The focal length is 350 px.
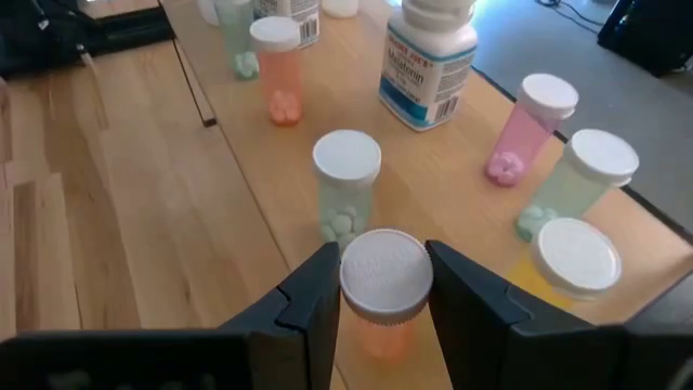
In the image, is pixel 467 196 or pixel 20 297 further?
pixel 20 297

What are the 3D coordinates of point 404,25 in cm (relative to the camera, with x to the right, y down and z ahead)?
(2.9, -9.4, 19.4)

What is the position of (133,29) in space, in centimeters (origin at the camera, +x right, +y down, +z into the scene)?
(-34.5, -26.0, 54.5)

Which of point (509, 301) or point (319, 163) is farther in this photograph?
point (319, 163)

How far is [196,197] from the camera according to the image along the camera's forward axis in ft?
1.215

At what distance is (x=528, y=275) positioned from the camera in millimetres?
129

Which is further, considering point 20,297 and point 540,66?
point 540,66

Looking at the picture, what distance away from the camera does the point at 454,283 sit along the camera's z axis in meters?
0.081

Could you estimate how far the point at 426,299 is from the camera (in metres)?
0.092

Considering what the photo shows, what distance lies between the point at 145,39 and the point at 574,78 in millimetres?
2214

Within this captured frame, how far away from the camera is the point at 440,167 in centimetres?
21.8

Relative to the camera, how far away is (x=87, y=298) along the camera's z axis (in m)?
0.300

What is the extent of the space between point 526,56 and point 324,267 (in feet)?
8.016

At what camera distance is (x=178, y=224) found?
34.9cm

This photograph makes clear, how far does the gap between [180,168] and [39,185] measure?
0.468 feet

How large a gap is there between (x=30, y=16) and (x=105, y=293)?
0.422 meters

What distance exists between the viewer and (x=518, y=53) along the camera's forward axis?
2.132 meters
